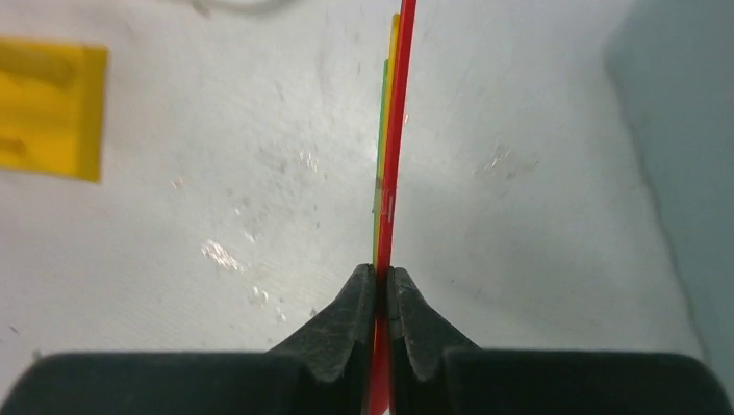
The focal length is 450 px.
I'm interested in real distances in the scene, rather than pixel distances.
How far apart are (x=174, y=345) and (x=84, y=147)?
12.5 centimetres

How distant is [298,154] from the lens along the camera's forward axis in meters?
0.26

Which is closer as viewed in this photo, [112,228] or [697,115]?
[697,115]

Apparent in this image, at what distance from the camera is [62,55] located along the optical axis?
25.2 cm

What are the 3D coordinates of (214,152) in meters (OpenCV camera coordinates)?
(-0.087, -0.032, 0.264)

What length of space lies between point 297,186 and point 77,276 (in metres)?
0.14

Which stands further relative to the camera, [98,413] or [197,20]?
[197,20]

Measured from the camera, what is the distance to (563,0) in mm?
241

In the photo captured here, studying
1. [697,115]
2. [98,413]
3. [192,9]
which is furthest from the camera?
[192,9]

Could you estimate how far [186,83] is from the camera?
0.26 m

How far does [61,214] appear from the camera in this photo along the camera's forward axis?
0.28 meters

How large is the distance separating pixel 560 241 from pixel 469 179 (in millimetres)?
62

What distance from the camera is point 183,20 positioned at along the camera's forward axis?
26.2 cm

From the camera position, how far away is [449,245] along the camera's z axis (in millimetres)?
253

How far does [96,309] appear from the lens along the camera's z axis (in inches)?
10.86

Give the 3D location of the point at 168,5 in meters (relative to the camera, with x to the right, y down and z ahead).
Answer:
(-0.112, -0.114, 0.262)

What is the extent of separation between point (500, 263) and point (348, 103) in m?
0.12

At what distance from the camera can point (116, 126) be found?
269mm

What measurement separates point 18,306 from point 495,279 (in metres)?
0.29

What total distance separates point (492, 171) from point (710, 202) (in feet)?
0.40

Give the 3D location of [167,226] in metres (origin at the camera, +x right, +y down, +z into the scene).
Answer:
(-0.116, 0.011, 0.269)

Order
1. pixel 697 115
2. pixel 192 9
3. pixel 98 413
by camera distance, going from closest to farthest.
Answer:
pixel 98 413 → pixel 697 115 → pixel 192 9
